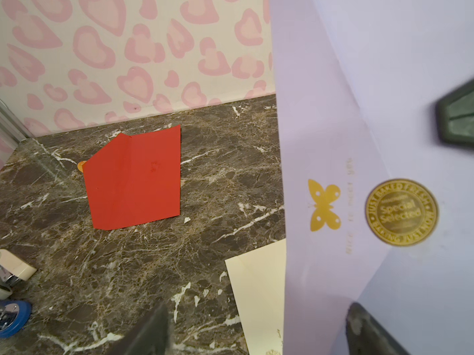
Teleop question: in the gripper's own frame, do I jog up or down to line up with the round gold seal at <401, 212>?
Up.
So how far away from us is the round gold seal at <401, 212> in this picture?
8.1 cm.
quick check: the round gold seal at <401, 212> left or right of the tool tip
Right.
